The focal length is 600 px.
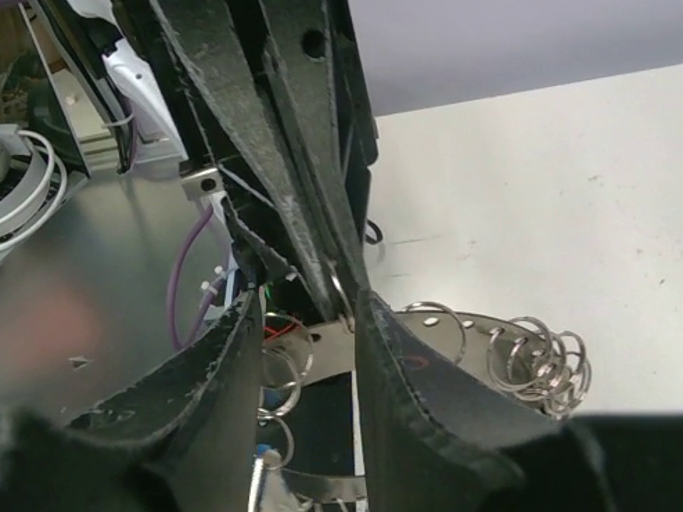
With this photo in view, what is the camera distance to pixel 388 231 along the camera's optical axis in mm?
619

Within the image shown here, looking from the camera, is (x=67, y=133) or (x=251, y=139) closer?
(x=251, y=139)

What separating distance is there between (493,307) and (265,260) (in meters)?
0.376

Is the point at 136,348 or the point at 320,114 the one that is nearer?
the point at 320,114

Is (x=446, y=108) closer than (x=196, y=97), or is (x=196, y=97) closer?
(x=196, y=97)

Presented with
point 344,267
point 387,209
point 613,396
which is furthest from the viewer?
point 387,209

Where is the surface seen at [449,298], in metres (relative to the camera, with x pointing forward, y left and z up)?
(0.553, -0.098, -0.038)

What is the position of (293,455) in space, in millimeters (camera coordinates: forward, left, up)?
(487, 40, -161)

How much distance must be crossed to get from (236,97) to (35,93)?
0.725 m

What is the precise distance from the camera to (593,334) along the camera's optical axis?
0.504m

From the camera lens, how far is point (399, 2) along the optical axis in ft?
2.272

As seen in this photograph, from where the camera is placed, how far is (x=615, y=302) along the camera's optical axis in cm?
51.8

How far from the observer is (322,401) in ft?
1.681

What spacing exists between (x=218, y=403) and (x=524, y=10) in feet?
2.413

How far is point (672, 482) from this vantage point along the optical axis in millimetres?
32

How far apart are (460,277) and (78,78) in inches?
20.50

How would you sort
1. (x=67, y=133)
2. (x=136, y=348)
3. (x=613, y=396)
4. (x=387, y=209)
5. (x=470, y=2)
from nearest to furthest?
1. (x=613, y=396)
2. (x=136, y=348)
3. (x=387, y=209)
4. (x=470, y=2)
5. (x=67, y=133)

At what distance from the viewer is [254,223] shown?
0.203m

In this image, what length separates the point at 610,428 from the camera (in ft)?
0.111

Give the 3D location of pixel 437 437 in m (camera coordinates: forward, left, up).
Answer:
(0.066, -0.010, -0.020)

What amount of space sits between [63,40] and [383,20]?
38.1 centimetres

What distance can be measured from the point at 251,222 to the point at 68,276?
0.550 m

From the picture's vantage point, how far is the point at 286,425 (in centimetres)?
49.9
